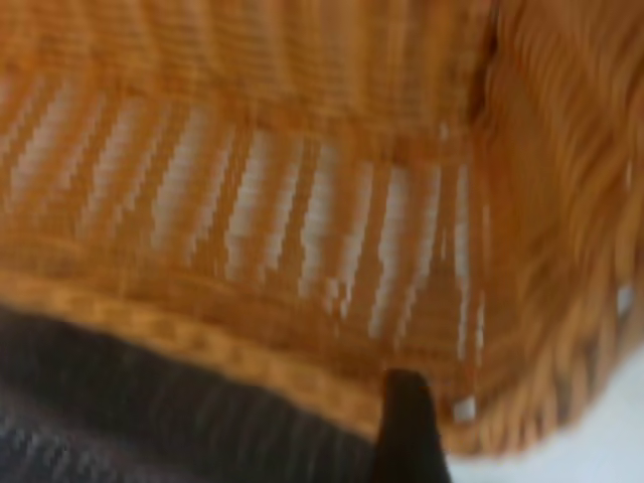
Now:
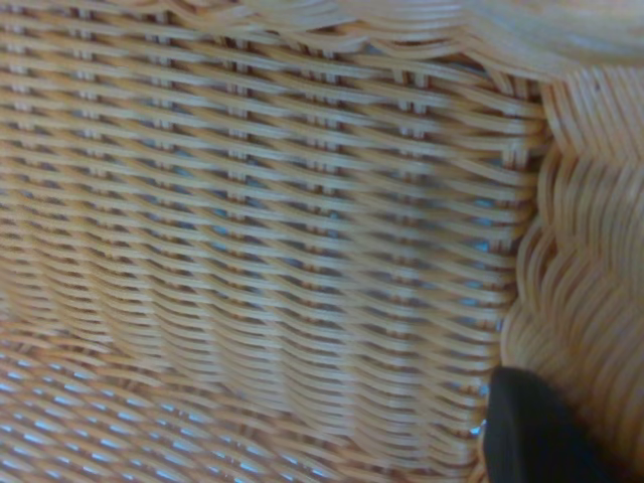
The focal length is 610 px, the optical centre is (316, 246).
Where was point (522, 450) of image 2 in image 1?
on the gripper
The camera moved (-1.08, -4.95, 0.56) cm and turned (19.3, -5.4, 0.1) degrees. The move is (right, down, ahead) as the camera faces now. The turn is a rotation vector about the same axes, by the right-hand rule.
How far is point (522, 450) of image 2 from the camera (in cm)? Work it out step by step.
Match in image 1: it moves with the camera, so can't triangulate
Depth ≈ 9.4 cm
